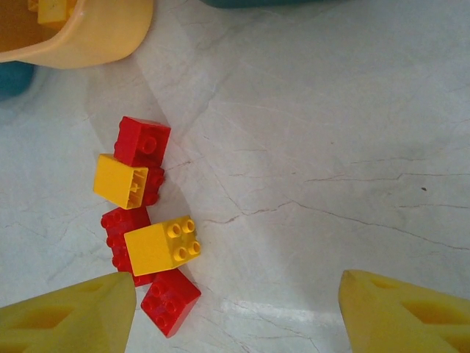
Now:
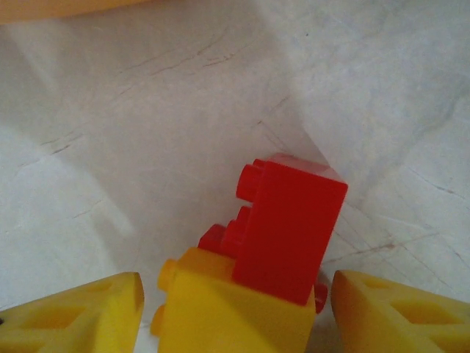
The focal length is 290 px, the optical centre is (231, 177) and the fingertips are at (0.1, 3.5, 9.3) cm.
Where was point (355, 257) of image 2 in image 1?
[177, 167]
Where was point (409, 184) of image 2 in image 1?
[195, 135]
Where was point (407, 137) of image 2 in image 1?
[194, 115]
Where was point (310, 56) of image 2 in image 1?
[165, 82]
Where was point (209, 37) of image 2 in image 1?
[135, 74]
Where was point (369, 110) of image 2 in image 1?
[183, 104]
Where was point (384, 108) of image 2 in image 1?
[187, 103]
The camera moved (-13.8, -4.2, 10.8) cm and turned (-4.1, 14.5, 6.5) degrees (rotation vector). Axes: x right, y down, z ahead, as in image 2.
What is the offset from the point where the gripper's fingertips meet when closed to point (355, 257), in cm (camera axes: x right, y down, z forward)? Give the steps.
In image 1: (177, 167)
Lens distortion: small
Corrected for the turn = (177, 167) rotated by (4.1, -14.5, -6.5) degrees = (93, 155)
Shift in x = 93 - 355 = -262 px
Pixels from centre = 93 - 231 = -138 px
Depth = (focal length * move right - pixels from centre * move ahead) / shift = (290 * (-13.8) - (-138) * 10.8) / (-262) = (-4002 - (-1490.4)) / (-262) = -2511.6 / (-262) = 9.6 cm
Right of the camera = (x - centre x) * depth / focal length = (355 - 231) * 9.6 / 290 = 4.1 cm
Down from the camera = (y - centre y) * depth / focal length = (257 - 177) * 9.6 / 290 = 2.6 cm
From the fingertips = (right, down, depth) - fingertips = (4.1, 2.6, 9.6) - (0.1, 3.5, 9.3) = (4.0, -0.9, 0.3) cm
Between the fingers? maybe
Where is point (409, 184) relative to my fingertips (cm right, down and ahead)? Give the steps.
In image 1: (195, 135)
Lens distortion: small
Corrected for the turn = (195, 135) rotated by (4.1, -14.5, -6.5) degrees = (109, 119)
Shift in x = 109 - 409 = -300 px
Pixels from centre = 109 - 231 = -122 px
Depth = (focal length * move right - pixels from centre * move ahead) / shift = (290 * (-13.8) - (-122) * 10.8) / (-300) = (-4002 - (-1317.6)) / (-300) = -2684.4 / (-300) = 8.9 cm
Right of the camera = (x - centre x) * depth / focal length = (409 - 231) * 8.9 / 290 = 5.5 cm
Down from the camera = (y - centre y) * depth / focal length = (184 - 177) * 8.9 / 290 = 0.2 cm
From the fingertips = (right, down, depth) - fingertips = (5.5, 0.2, 8.9) - (0.1, 3.5, 9.3) = (5.4, -3.3, -0.4) cm
Between the fingers? no
